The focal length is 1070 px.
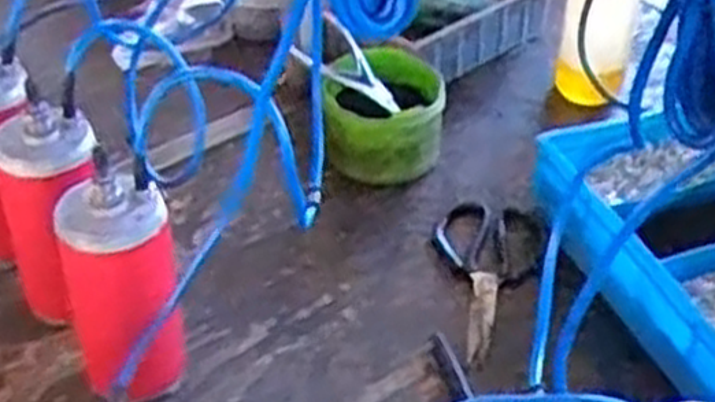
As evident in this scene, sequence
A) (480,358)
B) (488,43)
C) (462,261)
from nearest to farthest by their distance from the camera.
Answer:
1. (480,358)
2. (462,261)
3. (488,43)

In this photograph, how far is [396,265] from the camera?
93.8 centimetres

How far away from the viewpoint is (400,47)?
1.04 metres

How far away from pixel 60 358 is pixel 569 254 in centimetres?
41.0

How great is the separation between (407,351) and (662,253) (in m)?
0.23

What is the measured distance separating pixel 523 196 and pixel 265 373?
0.963 ft

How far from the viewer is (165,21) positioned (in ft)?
3.84

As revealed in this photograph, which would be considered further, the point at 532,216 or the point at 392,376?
the point at 532,216

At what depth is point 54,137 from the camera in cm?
80.2

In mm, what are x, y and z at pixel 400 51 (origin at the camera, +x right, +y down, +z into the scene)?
(42, -144, 1041)

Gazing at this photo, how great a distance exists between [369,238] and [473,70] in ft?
0.96

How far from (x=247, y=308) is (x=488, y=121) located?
344 millimetres

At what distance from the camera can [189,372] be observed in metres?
0.84

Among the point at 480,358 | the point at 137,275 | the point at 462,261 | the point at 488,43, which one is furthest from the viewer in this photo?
the point at 488,43

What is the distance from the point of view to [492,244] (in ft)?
3.13

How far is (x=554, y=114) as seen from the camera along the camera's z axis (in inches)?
44.45

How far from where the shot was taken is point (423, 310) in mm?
903

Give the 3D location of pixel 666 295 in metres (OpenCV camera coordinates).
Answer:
(0.236, 0.072, 0.804)

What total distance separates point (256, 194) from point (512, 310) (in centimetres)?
25.8

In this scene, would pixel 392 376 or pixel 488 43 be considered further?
pixel 488 43

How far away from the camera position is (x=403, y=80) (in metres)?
1.04

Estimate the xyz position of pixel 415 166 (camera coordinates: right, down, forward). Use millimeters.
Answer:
(55, -32, 1010)

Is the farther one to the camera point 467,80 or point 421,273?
point 467,80
